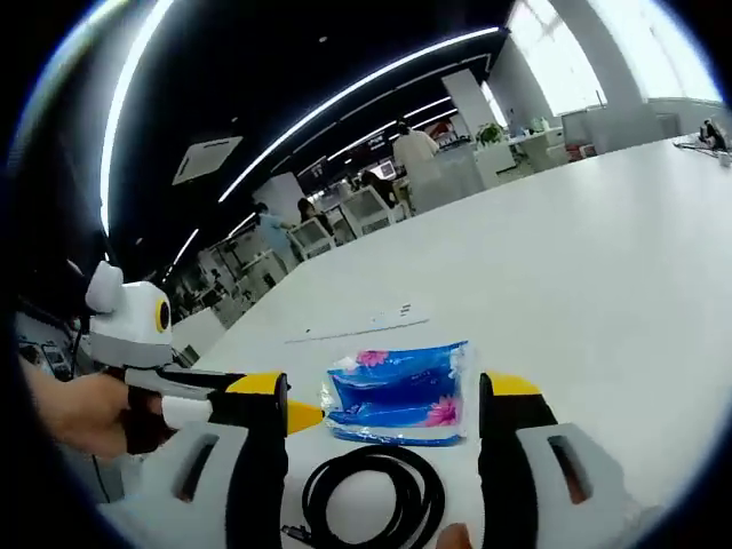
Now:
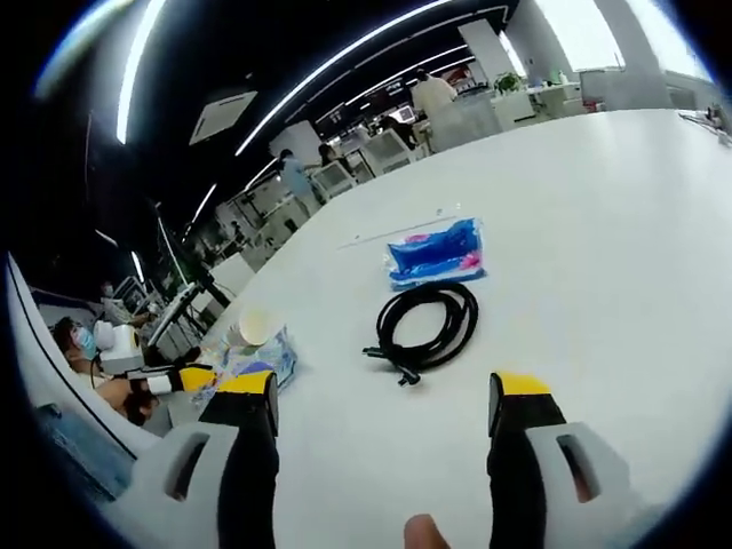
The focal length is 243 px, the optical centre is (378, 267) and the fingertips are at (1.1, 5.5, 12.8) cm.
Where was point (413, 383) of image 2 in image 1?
out of view
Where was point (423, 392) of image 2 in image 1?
out of view
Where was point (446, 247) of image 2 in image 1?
[408, 389]
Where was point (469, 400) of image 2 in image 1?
out of view
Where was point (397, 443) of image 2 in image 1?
out of view
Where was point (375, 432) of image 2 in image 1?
out of view
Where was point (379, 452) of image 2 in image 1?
out of view
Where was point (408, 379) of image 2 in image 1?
out of view
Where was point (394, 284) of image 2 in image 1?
[334, 429]
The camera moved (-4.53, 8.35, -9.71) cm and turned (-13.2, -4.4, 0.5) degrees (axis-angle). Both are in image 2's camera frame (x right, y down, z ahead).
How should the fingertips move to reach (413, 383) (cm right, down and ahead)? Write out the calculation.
In image 1: out of view, so can't triangulate
Depth by eye: about 18.1 cm
Right of the camera: about 2.9 cm
Down from the camera: about 9.5 cm
From the fingertips = (right, down, depth) - fingertips = (2.9, 9.5, 18.1) - (1.1, 5.5, 12.8) = (1.8, 4.0, 5.3) cm
Between the fingers? no
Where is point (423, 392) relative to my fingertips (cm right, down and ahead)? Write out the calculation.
In image 1: out of view, so can't triangulate
Depth by eye: about 18.1 cm
Right of the camera: about 3.8 cm
Down from the camera: about 10.5 cm
From the fingertips = (right, down, depth) - fingertips = (3.8, 10.5, 18.1) - (1.1, 5.5, 12.8) = (2.7, 5.0, 5.3) cm
Between the fingers? no
